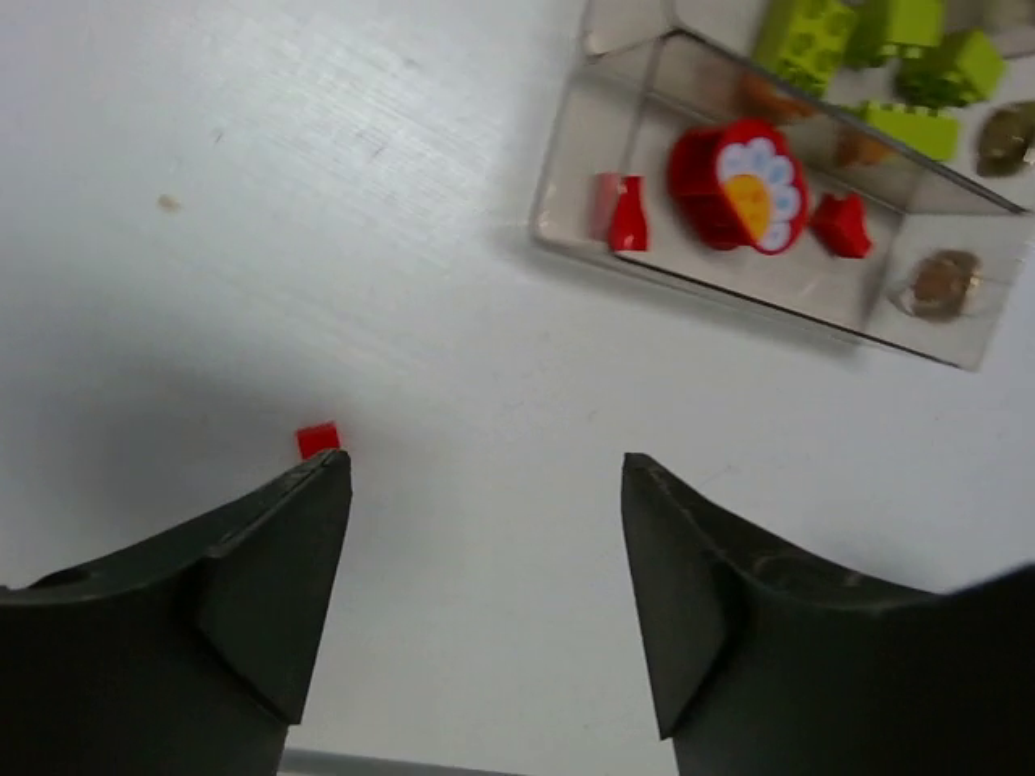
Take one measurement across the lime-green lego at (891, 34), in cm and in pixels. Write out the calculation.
Real size ≈ 3.9 cm
Edges: (854, 34), (942, 34)
Size in the image = 942 - 854 = 88 px
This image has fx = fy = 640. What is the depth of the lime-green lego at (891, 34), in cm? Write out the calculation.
Depth = focal length × real size / size in the image = 640 × 3.9 / 88 = 28.4 cm
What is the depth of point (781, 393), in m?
0.358
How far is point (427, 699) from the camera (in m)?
0.320
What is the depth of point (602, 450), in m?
0.320
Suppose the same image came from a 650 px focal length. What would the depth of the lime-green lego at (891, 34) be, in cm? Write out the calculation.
Depth = focal length × real size / size in the image = 650 × 3.9 / 88 = 28.8 cm
